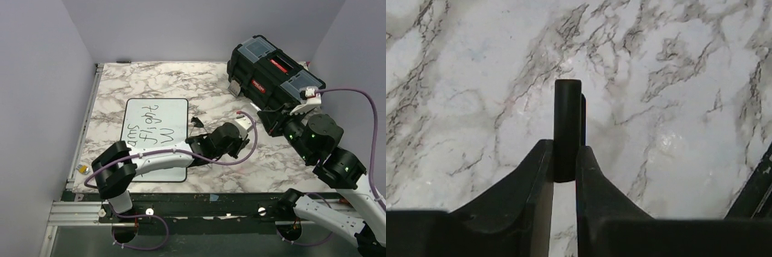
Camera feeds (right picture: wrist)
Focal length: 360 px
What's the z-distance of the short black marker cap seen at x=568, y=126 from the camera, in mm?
144

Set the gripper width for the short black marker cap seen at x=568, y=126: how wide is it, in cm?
1.2

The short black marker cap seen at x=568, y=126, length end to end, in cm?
4.1

